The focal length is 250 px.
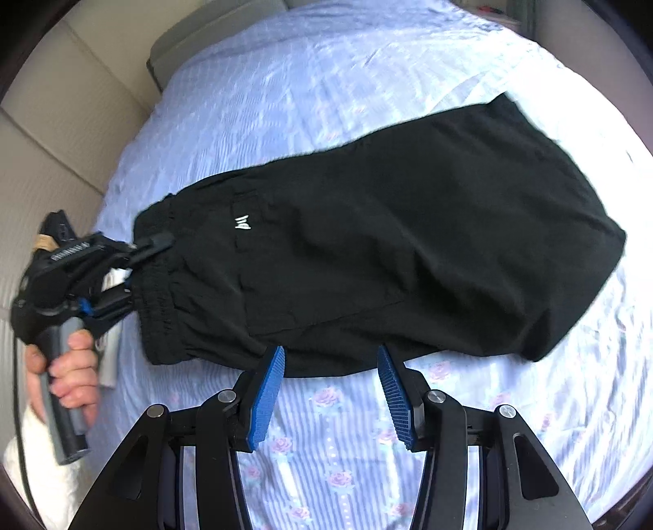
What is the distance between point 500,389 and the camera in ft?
0.556

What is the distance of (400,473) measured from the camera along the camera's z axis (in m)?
0.169

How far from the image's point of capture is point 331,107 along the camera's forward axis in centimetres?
32.8

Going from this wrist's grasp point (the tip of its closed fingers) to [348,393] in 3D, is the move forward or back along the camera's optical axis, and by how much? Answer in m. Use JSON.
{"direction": "forward", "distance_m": 0.076}

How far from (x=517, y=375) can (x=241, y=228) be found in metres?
0.297

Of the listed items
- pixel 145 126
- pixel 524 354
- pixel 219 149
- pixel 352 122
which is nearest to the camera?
pixel 524 354

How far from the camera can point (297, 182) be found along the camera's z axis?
0.836 feet

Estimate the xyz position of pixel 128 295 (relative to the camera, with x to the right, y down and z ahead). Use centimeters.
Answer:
(-18.9, 1.5, 18.0)

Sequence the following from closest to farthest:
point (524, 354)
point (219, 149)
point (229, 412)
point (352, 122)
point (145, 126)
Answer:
1. point (229, 412)
2. point (524, 354)
3. point (352, 122)
4. point (219, 149)
5. point (145, 126)

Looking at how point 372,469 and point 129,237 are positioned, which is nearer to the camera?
point 372,469

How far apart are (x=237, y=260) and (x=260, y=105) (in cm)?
36.4

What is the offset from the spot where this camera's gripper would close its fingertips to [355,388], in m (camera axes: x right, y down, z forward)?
(0.021, 0.059, 0.076)

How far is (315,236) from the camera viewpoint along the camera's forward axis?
0.227 meters

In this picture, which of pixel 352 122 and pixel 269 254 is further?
pixel 352 122

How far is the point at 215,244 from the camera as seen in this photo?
21.7 centimetres

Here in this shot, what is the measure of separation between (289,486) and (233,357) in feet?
0.487

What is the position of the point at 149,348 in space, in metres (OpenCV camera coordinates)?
(-0.172, 0.066, 0.186)

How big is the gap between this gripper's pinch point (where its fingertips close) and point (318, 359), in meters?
0.085

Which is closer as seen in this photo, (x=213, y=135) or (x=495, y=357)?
(x=495, y=357)

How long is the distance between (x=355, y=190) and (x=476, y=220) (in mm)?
125

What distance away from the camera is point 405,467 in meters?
0.170

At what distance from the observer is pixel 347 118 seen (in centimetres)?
30.9

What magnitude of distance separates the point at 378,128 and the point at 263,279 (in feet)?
0.804

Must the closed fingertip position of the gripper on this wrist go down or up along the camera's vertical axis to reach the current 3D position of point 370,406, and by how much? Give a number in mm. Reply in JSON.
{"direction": "down", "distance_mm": 74}

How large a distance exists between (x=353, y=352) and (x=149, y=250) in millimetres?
193

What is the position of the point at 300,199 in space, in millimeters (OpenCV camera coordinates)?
(-30, -79, 242)

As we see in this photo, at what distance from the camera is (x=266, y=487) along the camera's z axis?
0.193 m
